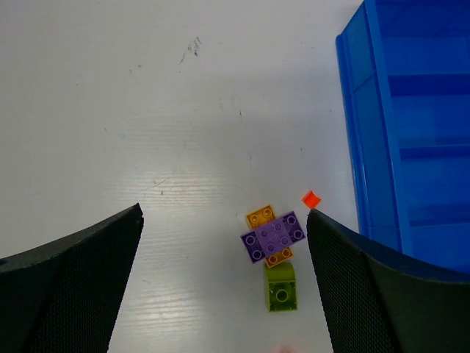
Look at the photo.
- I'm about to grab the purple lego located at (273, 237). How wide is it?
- 1.2 in
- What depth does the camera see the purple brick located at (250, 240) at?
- 11.8 in
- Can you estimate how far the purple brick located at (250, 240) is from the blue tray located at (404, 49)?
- 12.9 in
